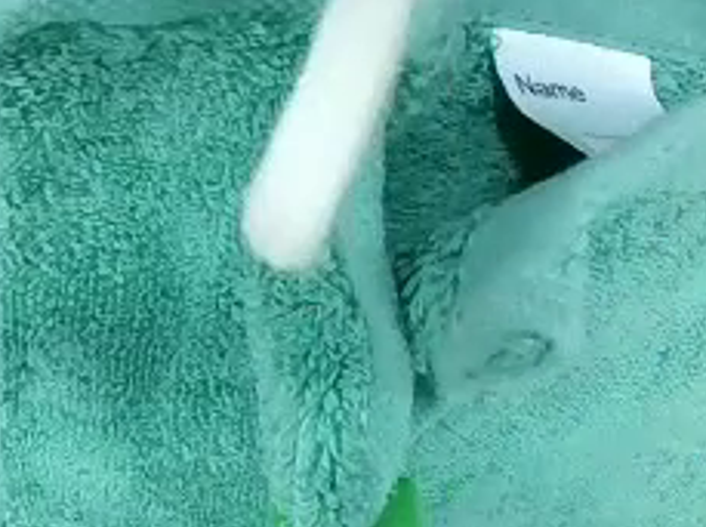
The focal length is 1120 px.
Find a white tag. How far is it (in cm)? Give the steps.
Pixel: (590, 93)
Edges: (500, 80), (660, 113)
Span in pixels = √((660 − 500)² + (113 − 80)²) = 163 px
True span ≈ 2.5 cm
Distance from the camera = focal length × true span ÷ span in pixels = 1120 × 2.5 ÷ 163 = 17.2 cm
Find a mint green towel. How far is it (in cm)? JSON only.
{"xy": [618, 355], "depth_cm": 17.4}
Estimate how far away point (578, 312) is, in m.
0.165
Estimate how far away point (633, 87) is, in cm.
16.1
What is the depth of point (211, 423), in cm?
18.9
